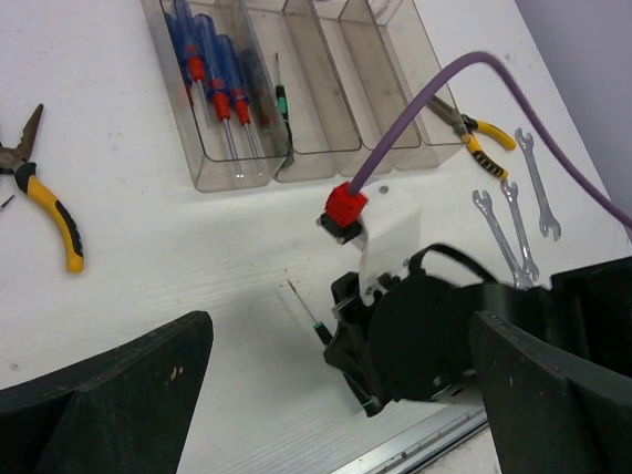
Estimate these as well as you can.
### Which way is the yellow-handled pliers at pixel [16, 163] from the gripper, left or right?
left

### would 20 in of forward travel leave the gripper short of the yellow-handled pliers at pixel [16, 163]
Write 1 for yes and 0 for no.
0

